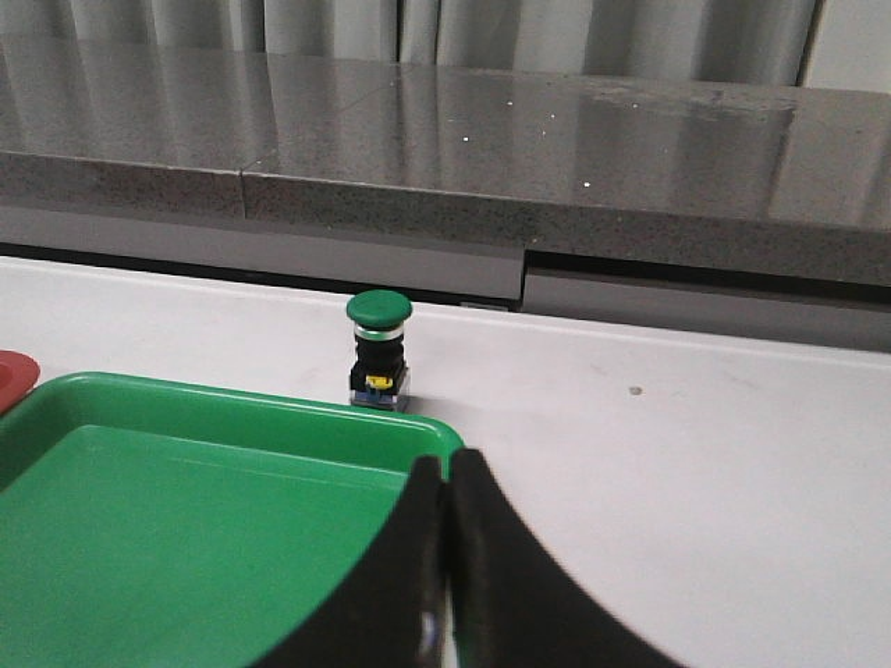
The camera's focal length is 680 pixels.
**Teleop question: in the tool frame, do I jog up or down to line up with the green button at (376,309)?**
Go down.

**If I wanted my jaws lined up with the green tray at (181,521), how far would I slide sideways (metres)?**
Around 0.134 m to the left.

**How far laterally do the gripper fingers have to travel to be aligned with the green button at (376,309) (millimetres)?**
42 mm to the left or so.

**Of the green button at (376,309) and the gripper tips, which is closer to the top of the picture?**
The green button at (376,309) is nearer the top of the picture than the gripper tips.

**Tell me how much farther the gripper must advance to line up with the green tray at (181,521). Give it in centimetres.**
18.8 cm more.

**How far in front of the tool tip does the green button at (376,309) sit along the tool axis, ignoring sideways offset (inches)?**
Something like 10.6 in.

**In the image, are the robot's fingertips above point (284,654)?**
Yes.

